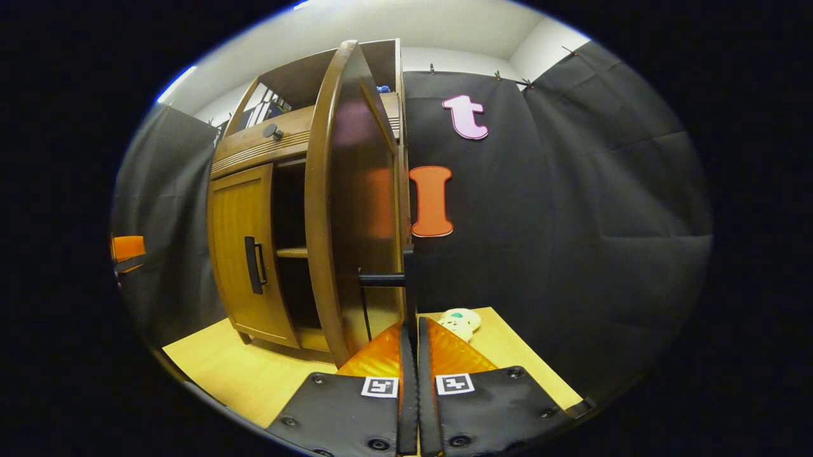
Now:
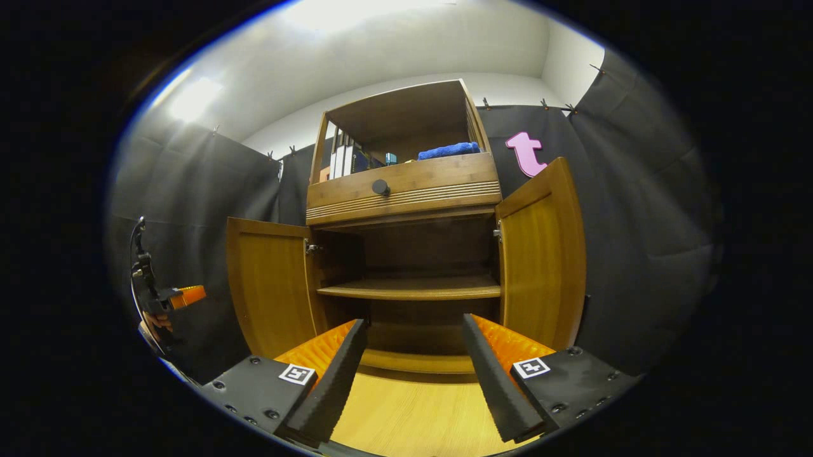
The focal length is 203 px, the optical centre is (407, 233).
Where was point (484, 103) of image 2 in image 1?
[430, 68]
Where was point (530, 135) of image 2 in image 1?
[471, 99]
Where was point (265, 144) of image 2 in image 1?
[211, 113]
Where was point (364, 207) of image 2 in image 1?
[256, 154]
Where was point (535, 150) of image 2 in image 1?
[474, 113]
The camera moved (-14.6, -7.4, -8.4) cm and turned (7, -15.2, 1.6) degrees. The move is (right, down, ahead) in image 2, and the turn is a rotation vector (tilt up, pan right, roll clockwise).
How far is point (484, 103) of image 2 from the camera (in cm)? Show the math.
Match in image 1: (430, 68)
Lens distortion: too large to triangulate
Estimated depth ≈ 94.6 cm
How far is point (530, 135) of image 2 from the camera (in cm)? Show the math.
Match in image 1: (471, 99)
Lens distortion: too large to triangulate
Estimated depth ≈ 80.8 cm
